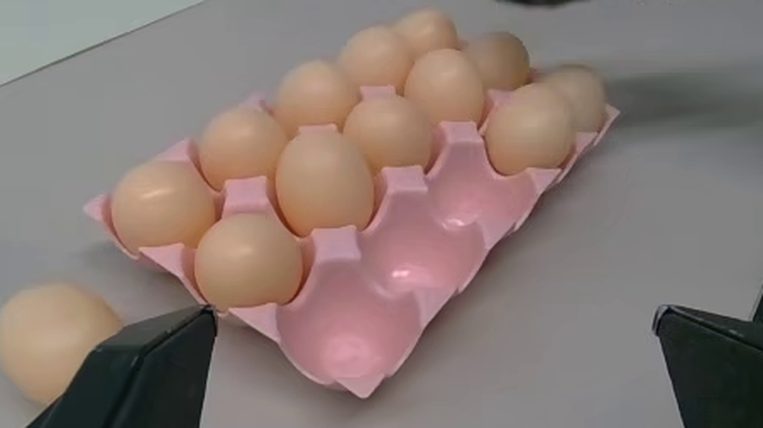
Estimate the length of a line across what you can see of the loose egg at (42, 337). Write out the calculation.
Physical span ≈ 3.5 cm
Edges: (7, 376), (86, 290)
Apparent span = √((86 - 7)² + (376 - 290)²) = 117 px
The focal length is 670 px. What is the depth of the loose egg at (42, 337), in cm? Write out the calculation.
Distance from the camera = focal length × physical span / apparent span = 670 × 3.5 / 117 = 20.0 cm
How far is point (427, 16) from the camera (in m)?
0.344
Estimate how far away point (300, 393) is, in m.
0.237
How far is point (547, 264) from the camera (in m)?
0.295
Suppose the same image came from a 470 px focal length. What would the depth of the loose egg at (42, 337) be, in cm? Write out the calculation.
Distance from the camera = focal length × physical span / apparent span = 470 × 3.5 / 117 = 14.1 cm
